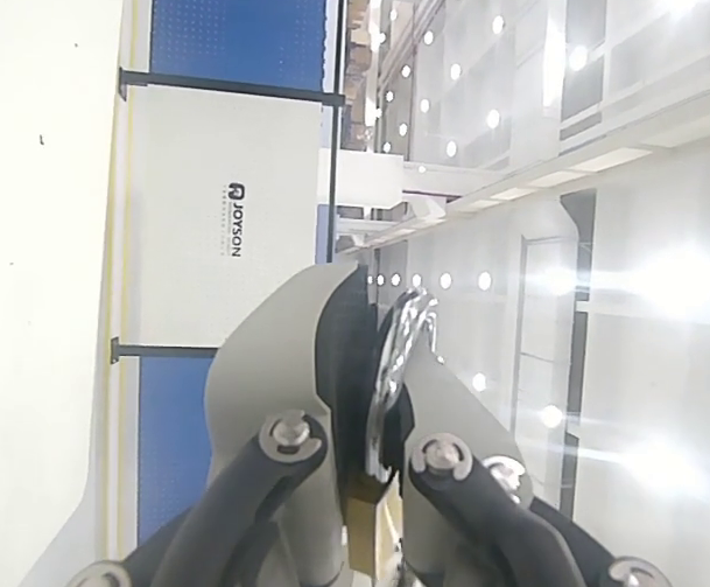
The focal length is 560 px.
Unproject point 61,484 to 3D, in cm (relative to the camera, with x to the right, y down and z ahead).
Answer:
(-29.6, 19.2, 55.9)

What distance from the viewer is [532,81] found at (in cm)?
517.4

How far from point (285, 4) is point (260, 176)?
3.052 feet

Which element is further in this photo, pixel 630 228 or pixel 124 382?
pixel 630 228

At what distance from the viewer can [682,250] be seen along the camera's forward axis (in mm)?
3557

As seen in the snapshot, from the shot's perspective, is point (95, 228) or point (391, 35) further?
point (391, 35)

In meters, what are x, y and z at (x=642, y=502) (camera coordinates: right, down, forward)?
(2.004, 1.450, 3.680)

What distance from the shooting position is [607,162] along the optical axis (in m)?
4.176

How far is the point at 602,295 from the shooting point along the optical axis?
423.1 centimetres

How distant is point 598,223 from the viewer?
4348mm

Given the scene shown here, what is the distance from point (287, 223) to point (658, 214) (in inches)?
101.89

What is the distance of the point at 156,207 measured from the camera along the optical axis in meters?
3.060

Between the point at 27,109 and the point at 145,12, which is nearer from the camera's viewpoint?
the point at 27,109

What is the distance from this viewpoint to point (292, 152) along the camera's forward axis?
10.164 feet

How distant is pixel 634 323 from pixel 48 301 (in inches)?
161.52

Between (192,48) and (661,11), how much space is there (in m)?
3.438

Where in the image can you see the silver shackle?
[402,340]

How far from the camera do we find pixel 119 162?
3.017 metres
